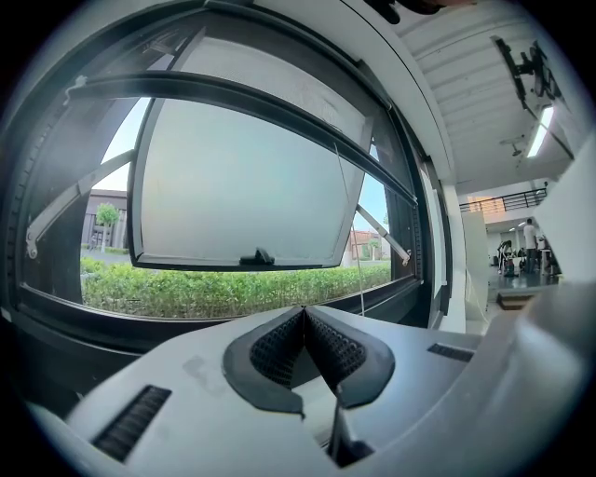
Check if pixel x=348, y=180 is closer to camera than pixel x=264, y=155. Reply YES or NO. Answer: NO
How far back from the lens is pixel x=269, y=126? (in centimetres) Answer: ~37.0 cm
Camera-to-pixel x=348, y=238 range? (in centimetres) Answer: ~62.6 cm
